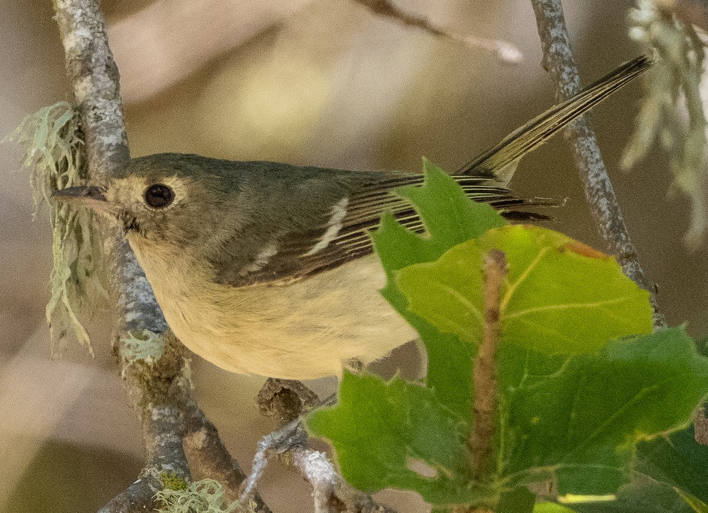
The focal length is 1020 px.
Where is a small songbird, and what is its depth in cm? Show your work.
Position in the image: (291, 244)
Endpoints: (147, 278), (648, 65)
Size in pixels = √((648 − 147)² + (278 − 65)²) = 544 px
True size ≈ 10.1 cm
Distance = focal length × true size / size in pixels = 1020 × 10.1 / 544 = 18.9 cm
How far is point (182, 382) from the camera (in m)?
0.206
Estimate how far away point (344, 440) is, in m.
0.100
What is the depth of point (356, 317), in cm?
17.7
